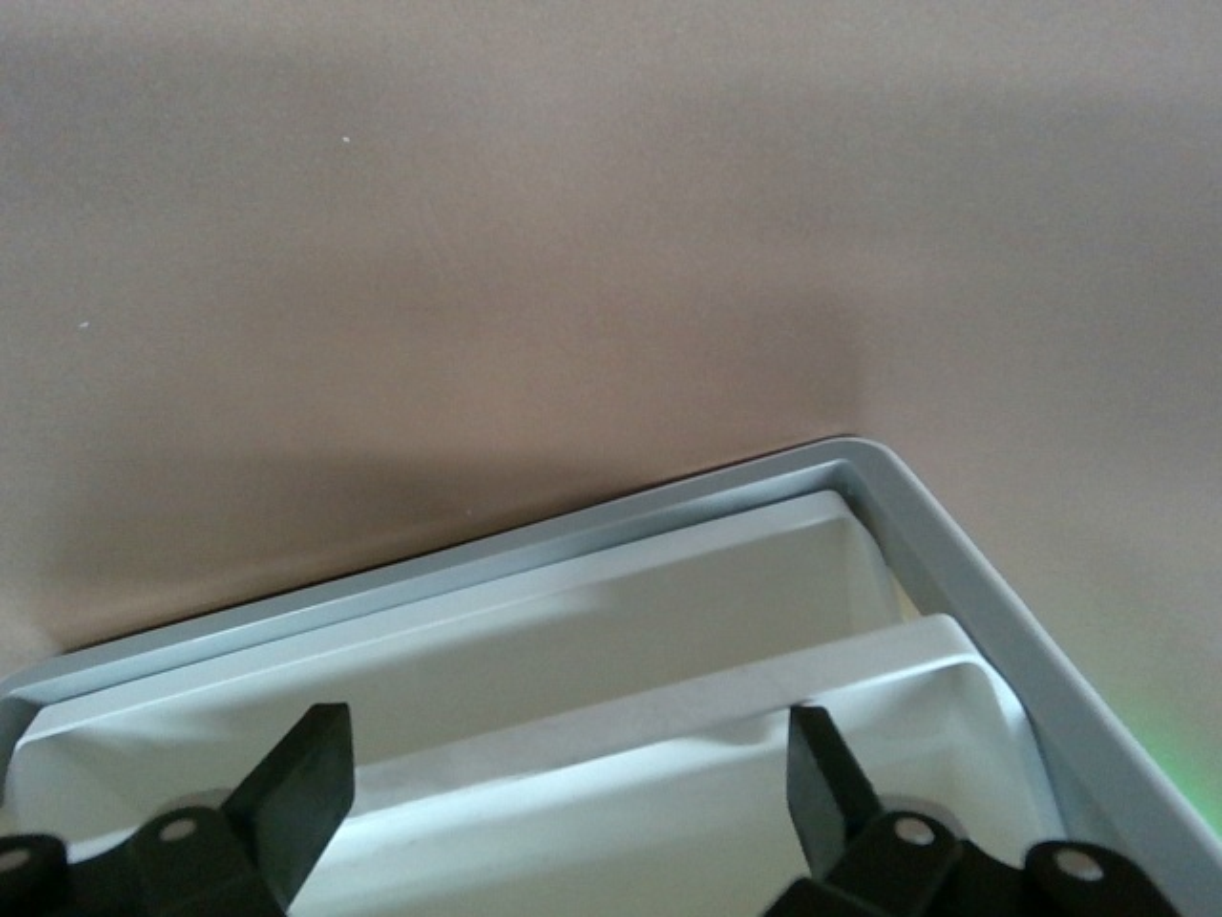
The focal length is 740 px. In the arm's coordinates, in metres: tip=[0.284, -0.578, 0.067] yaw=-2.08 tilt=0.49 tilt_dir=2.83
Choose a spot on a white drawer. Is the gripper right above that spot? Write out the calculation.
White drawer: at (631, 633)
Spot straight below the gripper: (570, 746)
Error right in the picture ≈ 0.019 m
Error up in the picture ≈ -0.014 m, after correcting for the viewing angle (in raw pixels, the point is above the landing spot)
Picture right, in the arm's axes = (cos(yaw), sin(yaw)) = (cos(-2.08), sin(-2.08)) = (-0.487, -0.873)
Picture up, in the arm's axes = (-sin(yaw), cos(yaw)) = (0.873, -0.487)
Move = error right * picture right + error up * picture up = 0.019 * (-0.487, -0.873) + (-0.014) * (0.873, -0.487) = (-0.021, -0.010) m
Goal = tip + move = (0.284, -0.578) + (-0.021, -0.010) = (0.263, -0.588) m
Distance to move = sqrt((-0.021)^2 + (-0.010)^2) = 0.023 m
Lined up (within 0.02 m)? 0.023 >= 0.02, so no
